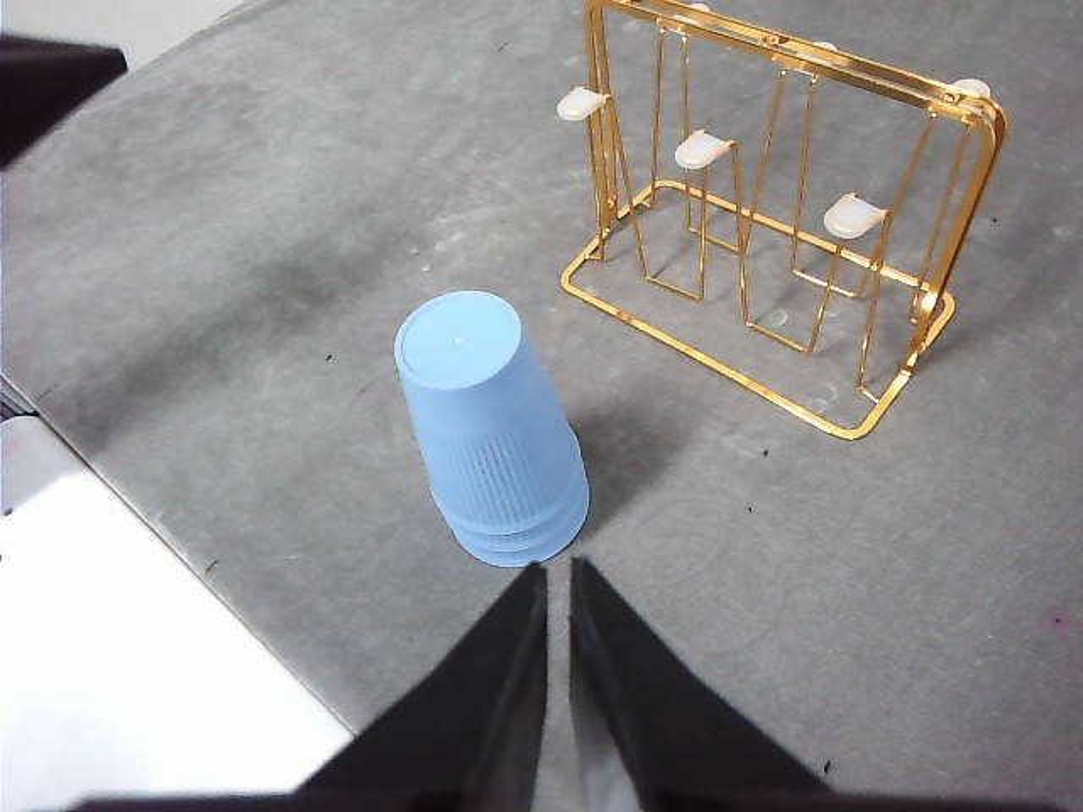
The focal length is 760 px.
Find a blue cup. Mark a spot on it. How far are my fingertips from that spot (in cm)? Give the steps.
Where the fingertips would meet: at (561, 586), depth ≈ 12.3 cm
Blue cup: at (494, 435), depth ≈ 33.7 cm
Forward = object depth - fingertip depth = 33.7 - 12.3 = 21.4 cm
Right of the fingertips ≈ -2.8 cm
Down from the fingertips ≈ -1.5 cm
Straight-line distance = √(forward² + right² + down²) = √(21.4² + (-2.8)² + (-1.5)²) = 21.6 cm
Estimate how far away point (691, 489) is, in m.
0.432
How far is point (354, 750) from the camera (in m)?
0.073
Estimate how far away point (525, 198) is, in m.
0.596
